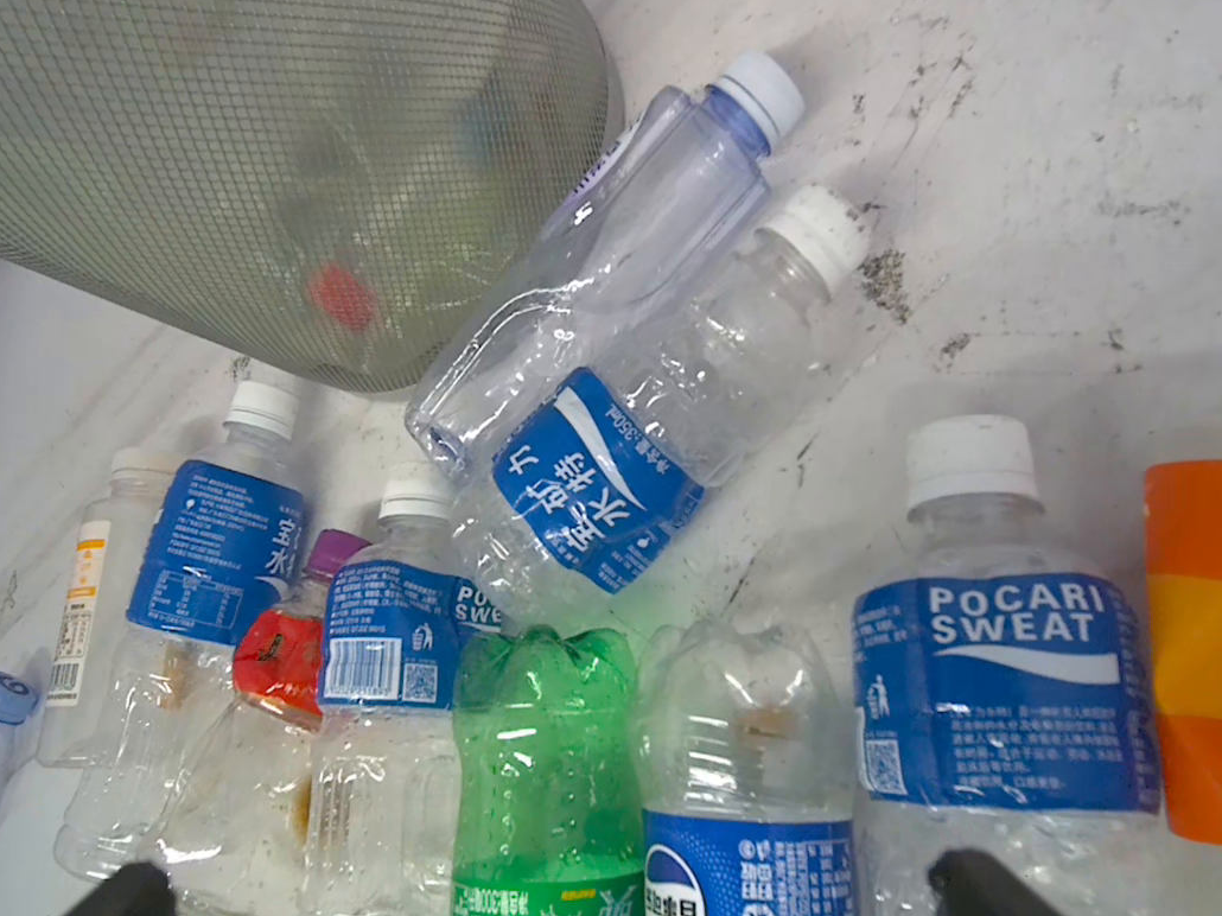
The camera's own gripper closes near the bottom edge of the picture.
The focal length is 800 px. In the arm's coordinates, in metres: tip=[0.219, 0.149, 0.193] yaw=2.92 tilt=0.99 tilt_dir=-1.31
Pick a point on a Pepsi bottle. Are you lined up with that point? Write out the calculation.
Pepsi bottle: at (757, 908)
Spot straight below the gripper: (852, 824)
Gap right in the image ~ -0.020 m
Gap up in the image ~ -0.017 m
Image right, in the arm's axes = (cos(yaw), sin(yaw)) = (cos(2.92), sin(2.92)) = (-0.976, 0.220)
Image up, in the arm's axes = (-sin(yaw), cos(yaw)) = (-0.220, -0.976)
Move = gap right * image right + gap up * image up = -0.020 * (-0.976, 0.220) + (-0.017) * (-0.220, -0.976) = (0.023, 0.012) m
Goal = tip + move = (0.219, 0.149) + (0.023, 0.012) = (0.242, 0.161) m
Distance to move = sqrt(0.023**2 + 0.012**2) = 0.026 m
Lined up (within 0.02 m)? 0.026 >= 0.02, so no
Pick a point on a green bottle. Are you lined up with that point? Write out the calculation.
Green bottle: at (547, 860)
Spot straight below the gripper: (852, 824)
Gap right in the image ~ -0.081 m
Gap up in the image ~ -0.010 m
Image right, in the arm's axes = (cos(yaw), sin(yaw)) = (cos(2.92), sin(2.92)) = (-0.976, 0.220)
Image up, in the arm's axes = (-sin(yaw), cos(yaw)) = (-0.220, -0.976)
Move = gap right * image right + gap up * image up = -0.081 * (-0.976, 0.220) + (-0.010) * (-0.220, -0.976) = (0.081, -0.008) m
Goal = tip + move = (0.219, 0.149) + (0.081, -0.008) = (0.300, 0.141) m
Distance to move = sqrt(0.081**2 + (-0.008)**2) = 0.081 m
Lined up (within 0.02 m)? 0.081 >= 0.02, so no
